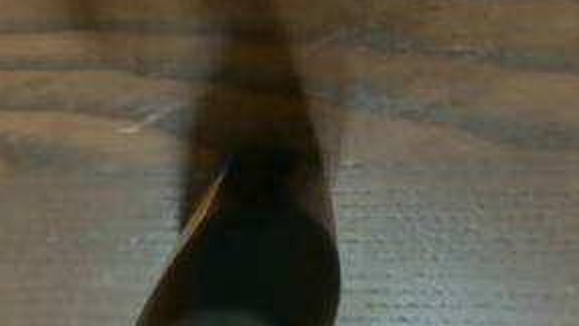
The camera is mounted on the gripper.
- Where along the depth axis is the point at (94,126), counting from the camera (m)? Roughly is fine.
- 0.18 m
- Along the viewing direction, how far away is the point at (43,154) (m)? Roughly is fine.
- 0.18 m
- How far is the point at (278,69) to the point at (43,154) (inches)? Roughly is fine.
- 3 in
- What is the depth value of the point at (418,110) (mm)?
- 175 mm
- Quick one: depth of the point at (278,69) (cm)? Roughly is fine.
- 17 cm
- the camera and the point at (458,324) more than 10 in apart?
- no
